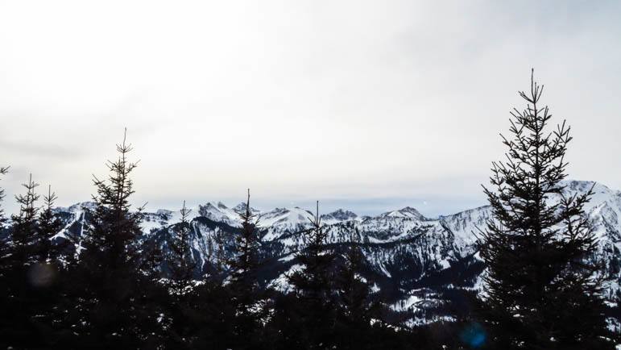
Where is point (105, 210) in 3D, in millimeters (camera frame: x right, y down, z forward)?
(-9915, 1693, 17288)

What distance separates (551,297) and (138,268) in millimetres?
15257

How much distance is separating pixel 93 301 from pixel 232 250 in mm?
6041

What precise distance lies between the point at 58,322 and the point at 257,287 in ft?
28.1

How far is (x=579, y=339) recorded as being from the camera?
946 centimetres

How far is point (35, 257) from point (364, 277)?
22.3 metres

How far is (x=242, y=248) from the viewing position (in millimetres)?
19705

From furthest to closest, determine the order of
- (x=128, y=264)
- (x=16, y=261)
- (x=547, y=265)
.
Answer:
1. (x=16, y=261)
2. (x=128, y=264)
3. (x=547, y=265)

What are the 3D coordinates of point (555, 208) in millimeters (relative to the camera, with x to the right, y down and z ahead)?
(7611, 1041, 11135)

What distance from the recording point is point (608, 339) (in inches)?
398

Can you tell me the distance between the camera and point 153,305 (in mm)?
15512

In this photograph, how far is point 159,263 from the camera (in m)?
30.4

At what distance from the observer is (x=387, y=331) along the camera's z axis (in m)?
30.9

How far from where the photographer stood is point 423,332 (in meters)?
59.3

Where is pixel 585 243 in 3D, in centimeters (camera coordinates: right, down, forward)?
(790, 198, 1030)

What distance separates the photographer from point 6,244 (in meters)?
21.5

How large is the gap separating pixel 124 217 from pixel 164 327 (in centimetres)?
1141

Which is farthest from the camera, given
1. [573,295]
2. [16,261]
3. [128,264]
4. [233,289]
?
[16,261]

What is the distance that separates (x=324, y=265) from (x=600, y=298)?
11687mm

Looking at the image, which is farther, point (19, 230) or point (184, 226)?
point (184, 226)

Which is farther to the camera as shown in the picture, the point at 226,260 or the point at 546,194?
the point at 226,260

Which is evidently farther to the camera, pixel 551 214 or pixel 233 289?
pixel 233 289

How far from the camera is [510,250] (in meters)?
11.2
